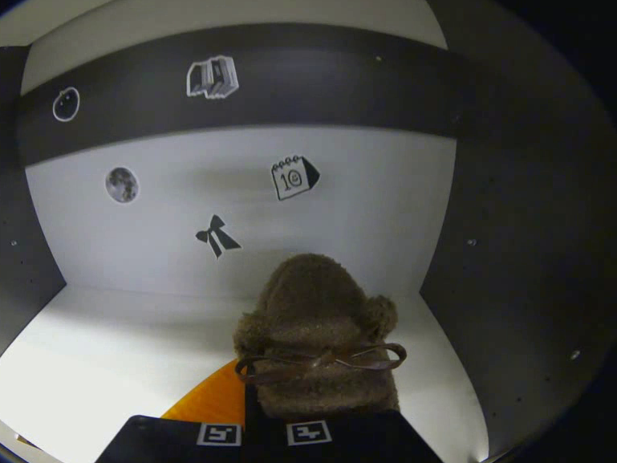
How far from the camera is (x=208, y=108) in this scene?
0.191 m

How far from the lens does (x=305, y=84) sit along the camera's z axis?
0.192 m

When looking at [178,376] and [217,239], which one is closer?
[178,376]

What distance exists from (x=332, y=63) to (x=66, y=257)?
410mm

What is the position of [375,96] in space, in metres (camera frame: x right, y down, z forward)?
(0.068, -0.138, 0.201)

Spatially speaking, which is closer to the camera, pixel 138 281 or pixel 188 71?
pixel 188 71

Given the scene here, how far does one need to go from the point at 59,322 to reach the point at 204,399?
0.901ft

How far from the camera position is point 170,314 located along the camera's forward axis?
0.798 feet

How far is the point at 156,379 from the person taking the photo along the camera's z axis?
0.159m

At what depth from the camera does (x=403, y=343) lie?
0.747 feet

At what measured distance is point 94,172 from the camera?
0.639 ft

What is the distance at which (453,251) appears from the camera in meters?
0.240

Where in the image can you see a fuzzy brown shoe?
[314, 321]

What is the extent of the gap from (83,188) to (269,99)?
0.227 meters

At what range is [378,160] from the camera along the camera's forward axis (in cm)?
22.9

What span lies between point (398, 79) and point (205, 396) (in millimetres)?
297

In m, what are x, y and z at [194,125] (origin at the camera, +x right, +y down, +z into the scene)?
(-0.097, -0.109, 0.196)

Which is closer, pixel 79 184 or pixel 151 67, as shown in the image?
pixel 151 67
